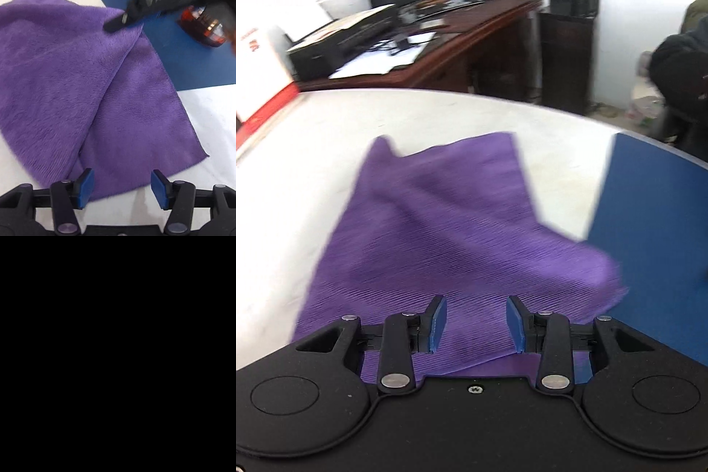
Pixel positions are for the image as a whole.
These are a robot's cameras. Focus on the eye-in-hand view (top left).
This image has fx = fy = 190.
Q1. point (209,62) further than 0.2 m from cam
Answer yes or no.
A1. yes

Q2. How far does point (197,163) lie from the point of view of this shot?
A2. Estimated at 0.202 m.

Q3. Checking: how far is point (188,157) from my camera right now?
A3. About 0.202 m from the camera.

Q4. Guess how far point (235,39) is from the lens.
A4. It's roughly 0.142 m from the lens.

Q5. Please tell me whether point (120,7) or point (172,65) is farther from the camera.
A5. The more distant is point (120,7).

